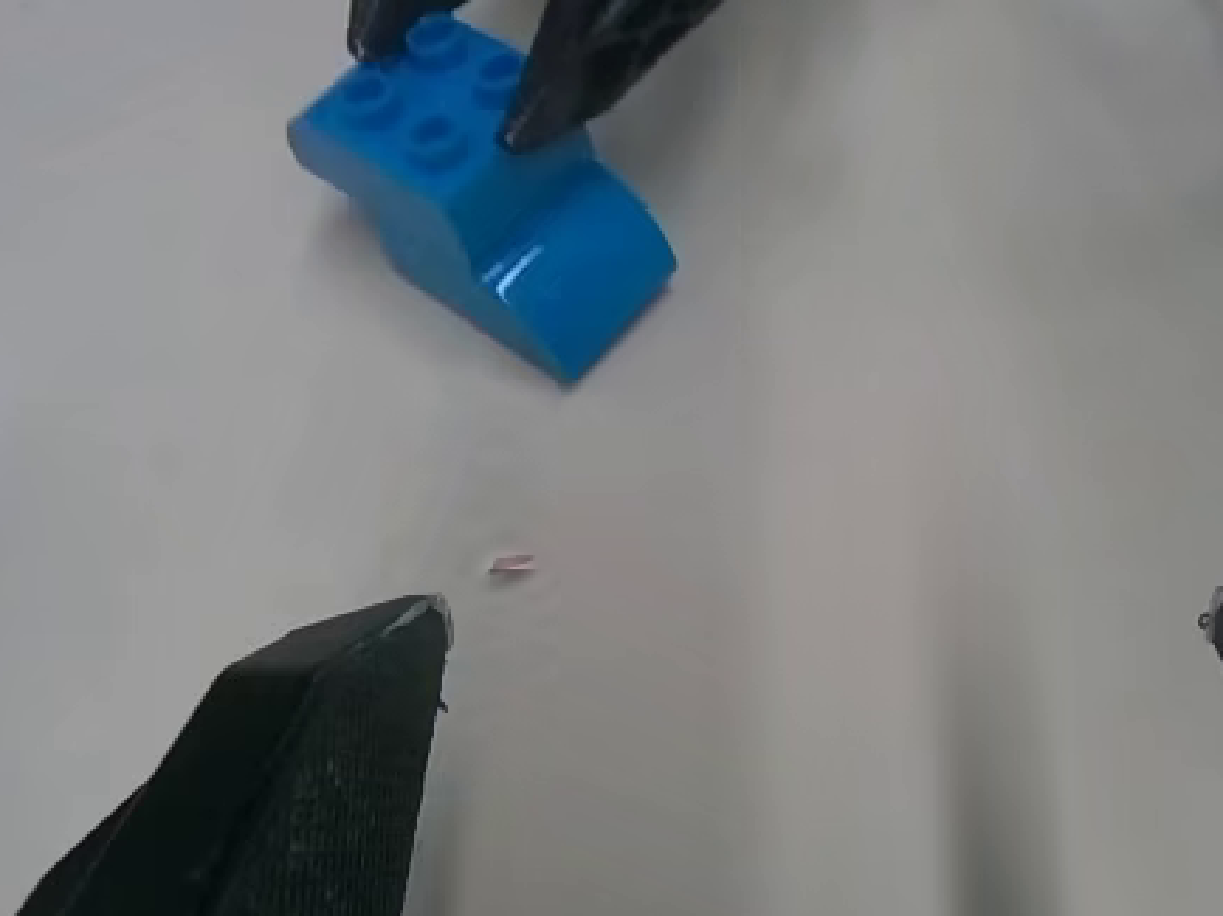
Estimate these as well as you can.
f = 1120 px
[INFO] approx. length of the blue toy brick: 5.8 centimeters
